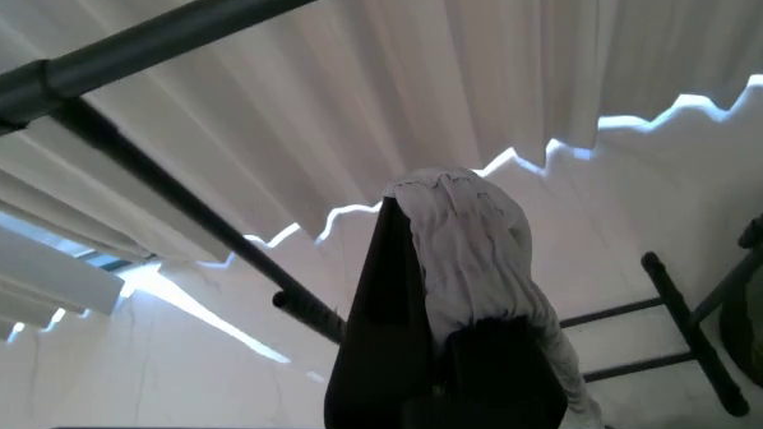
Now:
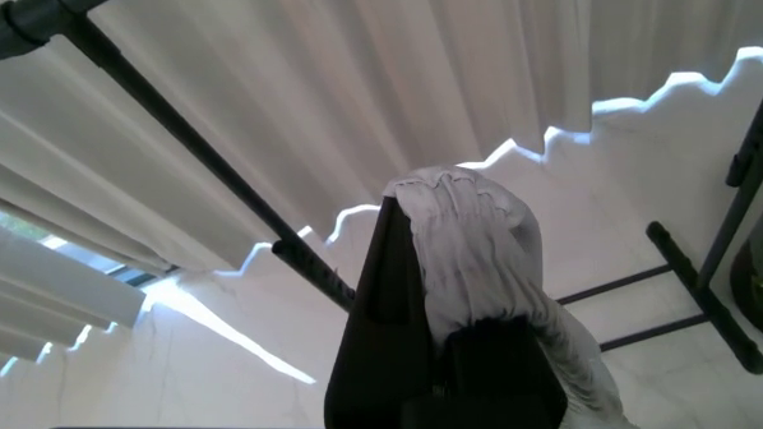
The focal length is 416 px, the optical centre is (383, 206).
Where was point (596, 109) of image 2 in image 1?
[601, 125]
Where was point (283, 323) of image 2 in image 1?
[268, 323]
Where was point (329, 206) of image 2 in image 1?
[320, 205]
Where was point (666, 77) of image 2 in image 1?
[675, 98]
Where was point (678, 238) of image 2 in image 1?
[672, 271]
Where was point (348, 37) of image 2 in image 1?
[356, 42]
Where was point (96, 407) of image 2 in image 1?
[70, 396]
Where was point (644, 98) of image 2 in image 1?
[650, 119]
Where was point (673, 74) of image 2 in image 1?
[681, 96]
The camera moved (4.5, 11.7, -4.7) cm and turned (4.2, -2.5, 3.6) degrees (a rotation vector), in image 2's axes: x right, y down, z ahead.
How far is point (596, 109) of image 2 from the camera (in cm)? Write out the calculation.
In image 1: (601, 125)
Lens distortion: small
With the camera's turn undone = (601, 125) rotated by (-4.2, 2.5, -3.6) degrees = (617, 141)
Parallax in y = 141 - 109 = 32 px
Pixels from centre = 141 - 206 = -65 px
Depth = (focal length × move down - pixels from centre × move ahead) / parallax = (416 × 11.7 - (-65) × (-4.7)) / 32 = (4867.2 - 305.5) / 32 = 4561.7 / 32 = 142.6 cm
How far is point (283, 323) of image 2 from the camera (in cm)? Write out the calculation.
In image 1: (268, 323)
Lens distortion: small
With the camera's turn undone = (268, 323) rotated by (-4.2, 2.5, -3.6) degrees = (293, 362)
Parallax in y = 362 - 323 = 39 px
Pixels from centre = 362 - 206 = 156 px
Depth = (focal length × move down - pixels from centre × move ahead) / parallax = (416 × 11.7 - 156 × (-4.7)) / 39 = (4867.2 - (-733.2)) / 39 = 5600.4 / 39 = 143.6 cm
